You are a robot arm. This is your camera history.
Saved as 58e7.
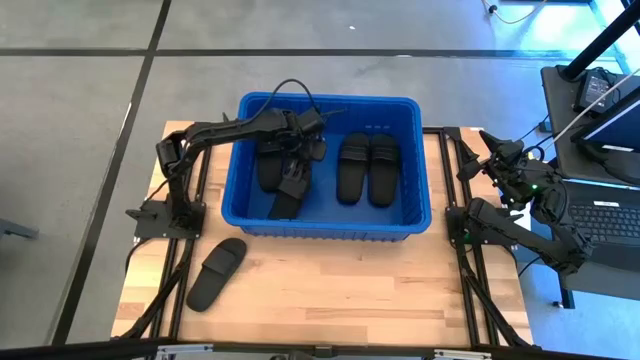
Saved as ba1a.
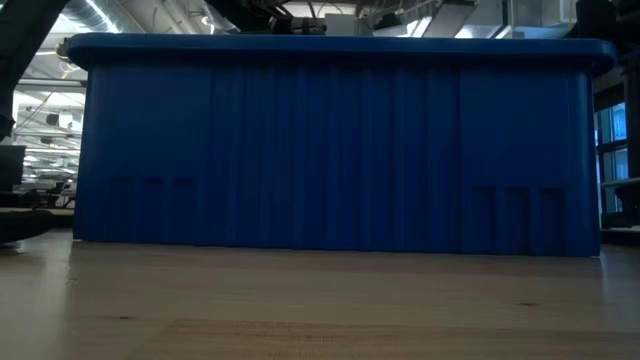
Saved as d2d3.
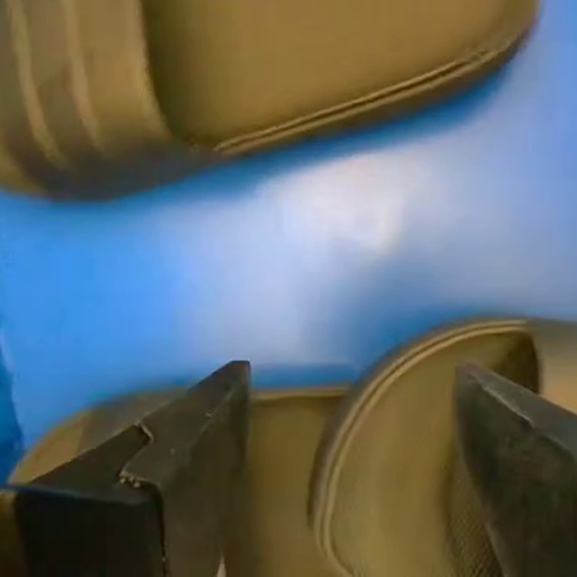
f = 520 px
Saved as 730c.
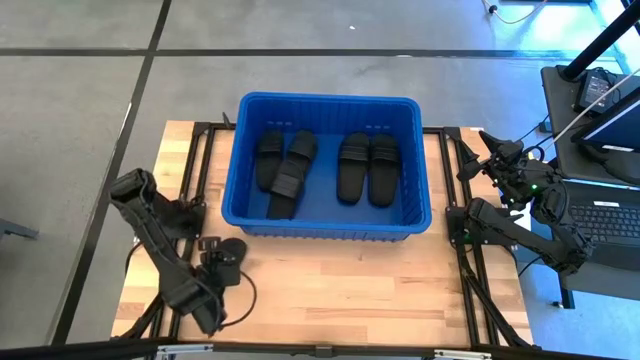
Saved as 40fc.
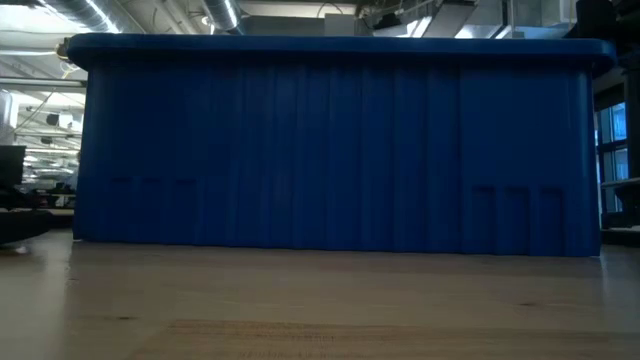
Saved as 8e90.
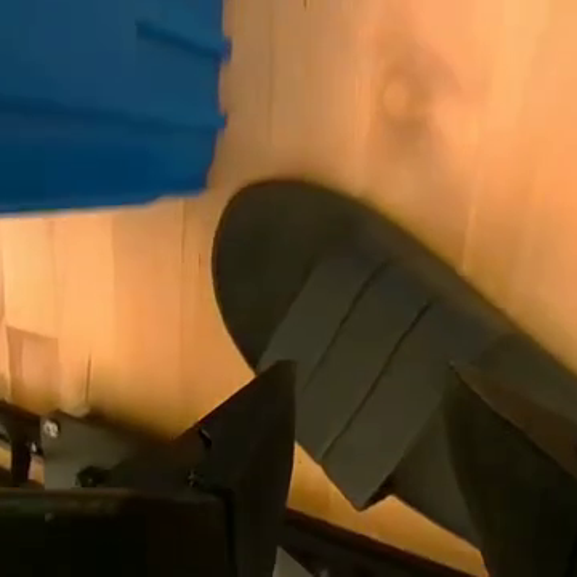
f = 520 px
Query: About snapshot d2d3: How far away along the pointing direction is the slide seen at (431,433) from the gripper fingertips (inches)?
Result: 2.1
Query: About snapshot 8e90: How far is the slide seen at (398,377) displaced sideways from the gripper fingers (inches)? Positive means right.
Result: 1.0
